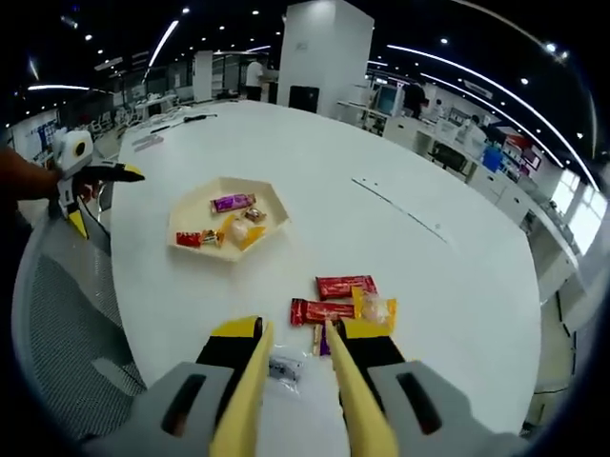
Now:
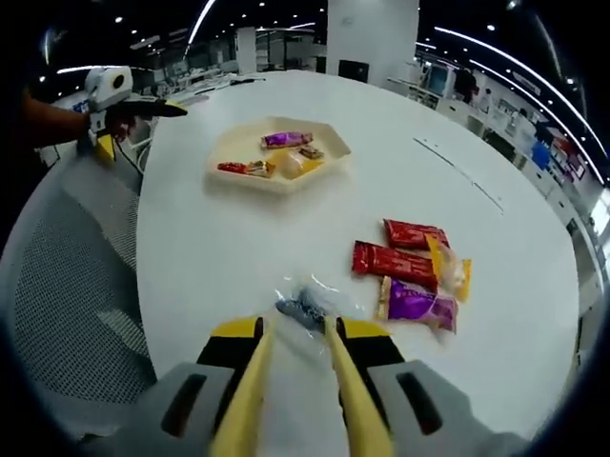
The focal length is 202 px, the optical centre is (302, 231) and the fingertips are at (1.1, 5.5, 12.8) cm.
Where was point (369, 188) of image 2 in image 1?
[305, 246]
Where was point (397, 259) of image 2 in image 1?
[326, 310]
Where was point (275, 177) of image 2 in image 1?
[225, 246]
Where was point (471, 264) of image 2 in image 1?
[396, 302]
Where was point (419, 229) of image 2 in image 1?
[346, 281]
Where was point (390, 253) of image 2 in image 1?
[319, 306]
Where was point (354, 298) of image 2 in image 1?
[294, 343]
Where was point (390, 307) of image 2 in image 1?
[322, 348]
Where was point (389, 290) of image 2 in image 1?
[320, 334]
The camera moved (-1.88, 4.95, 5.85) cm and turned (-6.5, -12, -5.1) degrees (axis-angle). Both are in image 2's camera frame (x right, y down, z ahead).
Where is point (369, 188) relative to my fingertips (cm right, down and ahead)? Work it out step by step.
Same point in image 1: (305, 246)
Lens distortion: too large to triangulate
Depth by eye ≈ 25.7 cm
Right of the camera ≈ 9.1 cm
Down from the camera ≈ -5.9 cm
From the fingertips = (right, down, depth) − fingertips = (9.1, -5.9, 25.7) − (1.1, 5.5, 12.8) = (8.0, -11.4, 12.9) cm
If I closed now, would that point be between the fingertips? no
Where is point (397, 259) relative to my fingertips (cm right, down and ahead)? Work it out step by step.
Same point in image 1: (326, 310)
Lens distortion: too large to triangulate
Depth by eye ≈ 17.0 cm
Right of the camera ≈ 8.9 cm
Down from the camera ≈ 2.6 cm
From the fingertips = (right, down, depth) − fingertips = (8.9, 2.6, 17.0) − (1.1, 5.5, 12.8) = (7.8, -2.9, 4.2) cm
If I closed now, would that point be between the fingertips? no
